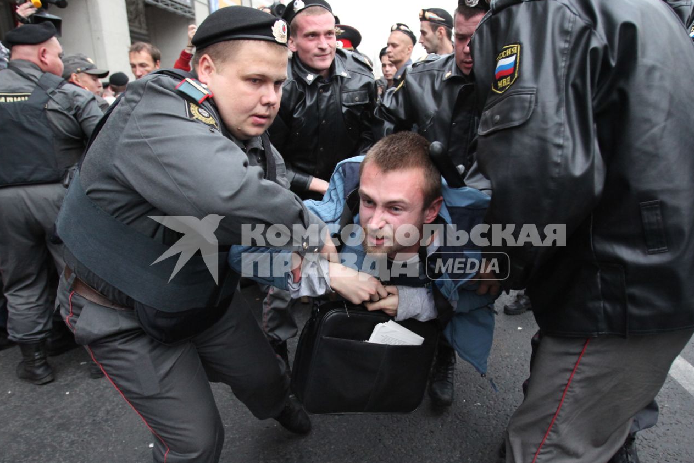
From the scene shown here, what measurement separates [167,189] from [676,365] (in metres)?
3.24

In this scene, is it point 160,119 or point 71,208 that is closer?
point 160,119

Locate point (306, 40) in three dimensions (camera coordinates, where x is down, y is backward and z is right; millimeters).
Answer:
(-1221, -3089, -257)

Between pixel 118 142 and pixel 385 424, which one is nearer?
pixel 118 142

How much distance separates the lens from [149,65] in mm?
5071

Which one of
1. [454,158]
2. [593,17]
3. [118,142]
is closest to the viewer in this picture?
[593,17]

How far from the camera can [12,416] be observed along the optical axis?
8.50 feet

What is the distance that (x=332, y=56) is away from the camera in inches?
125

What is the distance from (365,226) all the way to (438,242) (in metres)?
0.29

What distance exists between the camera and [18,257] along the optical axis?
2.97 m

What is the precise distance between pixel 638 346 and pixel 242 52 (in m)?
1.44

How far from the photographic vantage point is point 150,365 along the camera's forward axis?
1576mm

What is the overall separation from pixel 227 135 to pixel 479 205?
854 millimetres

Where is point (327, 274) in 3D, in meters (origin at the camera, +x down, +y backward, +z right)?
(0.15, -1.62, -0.07)

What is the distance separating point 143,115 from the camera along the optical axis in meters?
1.30

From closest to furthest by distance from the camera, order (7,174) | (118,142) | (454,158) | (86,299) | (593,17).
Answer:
(593,17), (118,142), (86,299), (454,158), (7,174)

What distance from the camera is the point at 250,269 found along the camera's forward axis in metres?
1.57

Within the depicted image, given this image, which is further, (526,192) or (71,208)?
(71,208)

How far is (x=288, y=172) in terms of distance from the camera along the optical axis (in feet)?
10.1

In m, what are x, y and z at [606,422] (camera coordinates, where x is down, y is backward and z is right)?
(0.56, -1.33, 0.76)

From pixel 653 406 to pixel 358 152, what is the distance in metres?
2.37

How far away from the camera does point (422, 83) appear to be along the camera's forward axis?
256 cm

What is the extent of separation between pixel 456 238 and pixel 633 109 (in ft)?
2.10
